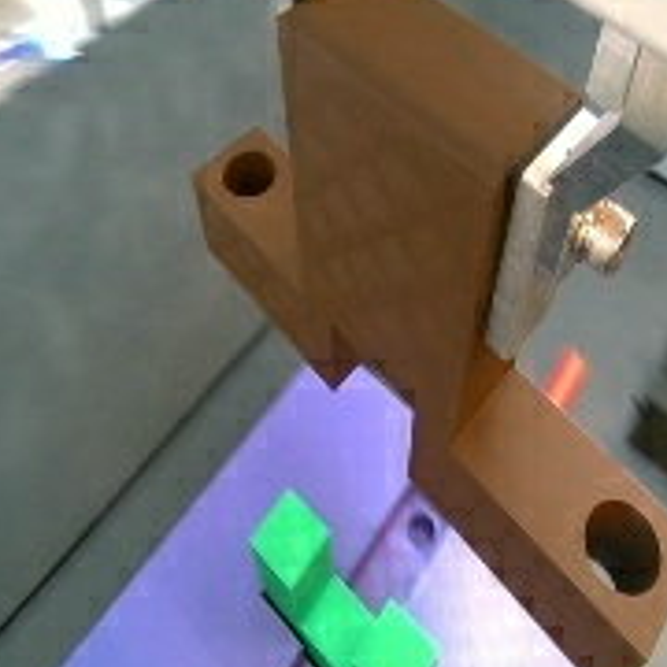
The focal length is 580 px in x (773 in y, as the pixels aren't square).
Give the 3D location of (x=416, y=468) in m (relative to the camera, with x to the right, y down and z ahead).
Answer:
(0.028, 0.033, 0.190)

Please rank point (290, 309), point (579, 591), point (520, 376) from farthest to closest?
point (290, 309), point (520, 376), point (579, 591)

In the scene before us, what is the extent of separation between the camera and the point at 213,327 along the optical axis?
46.8 cm

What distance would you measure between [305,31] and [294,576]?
213 millimetres

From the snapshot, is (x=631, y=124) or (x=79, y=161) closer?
(x=631, y=124)

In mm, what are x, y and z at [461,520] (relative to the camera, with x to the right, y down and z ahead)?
(41, 45, 183)

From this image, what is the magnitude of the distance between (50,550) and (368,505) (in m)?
0.221

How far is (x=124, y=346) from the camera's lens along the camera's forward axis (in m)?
0.431

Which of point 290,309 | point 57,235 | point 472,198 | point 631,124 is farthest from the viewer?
point 57,235

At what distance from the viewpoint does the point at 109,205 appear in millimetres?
426

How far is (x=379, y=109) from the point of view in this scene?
0.126 meters

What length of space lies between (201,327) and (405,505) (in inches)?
7.59

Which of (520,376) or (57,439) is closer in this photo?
(520,376)

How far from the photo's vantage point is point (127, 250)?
43.3 centimetres

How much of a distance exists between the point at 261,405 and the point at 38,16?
0.401m

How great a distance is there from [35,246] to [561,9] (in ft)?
1.759

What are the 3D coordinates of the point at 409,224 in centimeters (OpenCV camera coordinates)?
(1.8, -1.9, 13.5)

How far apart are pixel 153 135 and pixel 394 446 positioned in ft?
0.819

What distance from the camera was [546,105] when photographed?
4.71 inches

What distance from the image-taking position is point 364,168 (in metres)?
0.139

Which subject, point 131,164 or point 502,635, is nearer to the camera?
point 502,635

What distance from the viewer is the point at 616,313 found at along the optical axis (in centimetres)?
49.2

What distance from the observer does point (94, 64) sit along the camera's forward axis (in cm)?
42.3
